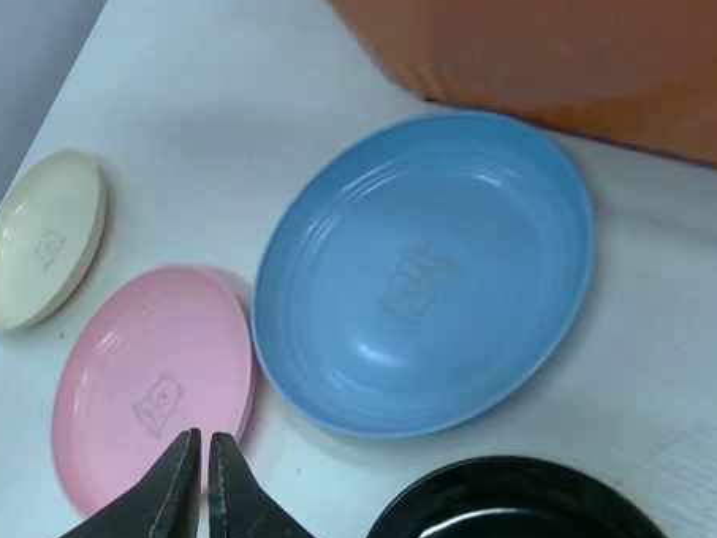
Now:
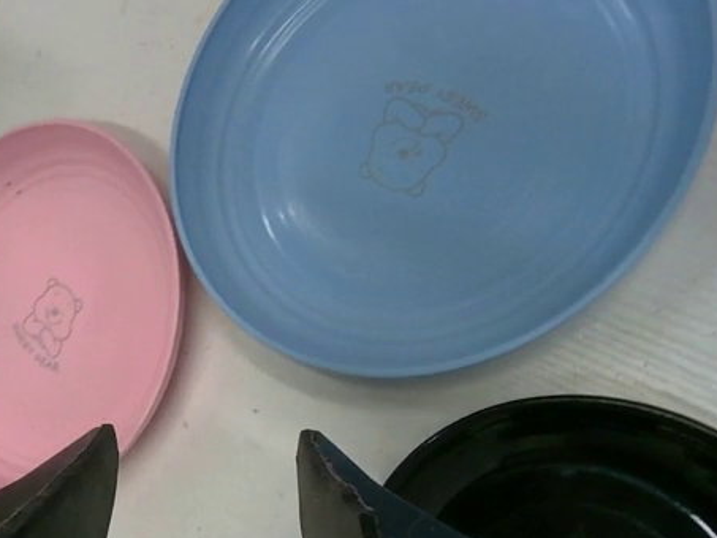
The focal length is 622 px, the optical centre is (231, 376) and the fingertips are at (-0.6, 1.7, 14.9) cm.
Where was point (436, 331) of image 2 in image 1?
[420, 412]
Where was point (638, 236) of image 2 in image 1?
[545, 348]
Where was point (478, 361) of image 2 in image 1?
[440, 429]
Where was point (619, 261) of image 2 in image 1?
[531, 364]
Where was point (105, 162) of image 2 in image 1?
[210, 294]
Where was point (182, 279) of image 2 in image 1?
[254, 374]
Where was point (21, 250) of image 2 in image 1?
[145, 353]
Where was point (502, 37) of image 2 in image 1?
[472, 222]
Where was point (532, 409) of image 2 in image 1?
[471, 462]
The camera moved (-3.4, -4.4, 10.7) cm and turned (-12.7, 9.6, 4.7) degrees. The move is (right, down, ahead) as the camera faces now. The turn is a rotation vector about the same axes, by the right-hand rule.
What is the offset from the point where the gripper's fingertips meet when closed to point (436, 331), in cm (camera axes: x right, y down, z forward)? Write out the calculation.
In image 1: (420, 412)
Lens distortion: small
With the camera's turn undone = (420, 412) rotated by (12.7, -9.6, -4.7) degrees = (309, 263)
Disparity in x = 309 - 436 = -127 px
Pixels from centre = 309 - 231 = 78 px
Depth = (focal length * move right - pixels from centre * move ahead) / disparity = (622 * (-3.4) - 78 * 10.7) / (-127) = (-2114.8 - 834.6) / (-127) = -2949.4 / (-127) = 23.2 cm
Right of the camera = (x - centre x) * depth / focal length = (436 - 231) * 23.2 / 622 = 7.6 cm
Down from the camera = (y - centre y) * depth / focal length = (331 - 376) * 23.2 / 622 = -1.7 cm
From the fingertips = (right, down, depth) - fingertips = (7.6, -1.7, 23.2) - (-0.6, 1.7, 14.9) = (8.2, -3.4, 8.3) cm
Would the fingertips close on that exact spot? no
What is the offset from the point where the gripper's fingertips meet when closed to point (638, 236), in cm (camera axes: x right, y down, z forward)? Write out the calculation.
In image 1: (545, 348)
Lens distortion: small
With the camera's turn undone = (545, 348) rotated by (12.7, -9.6, -4.7) degrees = (424, 191)
Disparity in x = 424 - 638 = -214 px
Pixels from centre = 424 - 231 = 193 px
Depth = (focal length * move right - pixels from centre * move ahead) / disparity = (622 * (-3.4) - 193 * 10.7) / (-214) = (-2114.8 - 2065.1) / (-214) = -4179.9 / (-214) = 19.5 cm
Right of the camera: about 12.9 cm
Down from the camera: about -4.5 cm
From the fingertips = (right, down, depth) - fingertips = (12.9, -4.5, 19.5) - (-0.6, 1.7, 14.9) = (13.5, -6.2, 4.6) cm
Would the fingertips close on that exact spot? no
